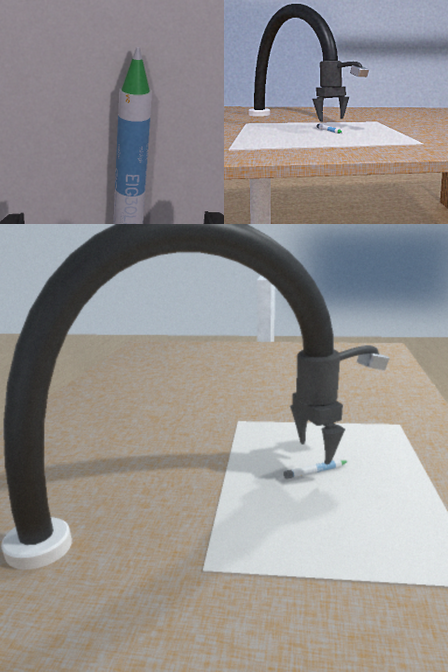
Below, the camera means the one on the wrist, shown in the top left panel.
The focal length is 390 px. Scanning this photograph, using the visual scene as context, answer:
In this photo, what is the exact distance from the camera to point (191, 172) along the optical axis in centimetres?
19.9

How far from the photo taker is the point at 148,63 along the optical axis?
177 mm

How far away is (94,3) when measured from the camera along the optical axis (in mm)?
166

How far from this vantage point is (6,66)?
0.573 feet
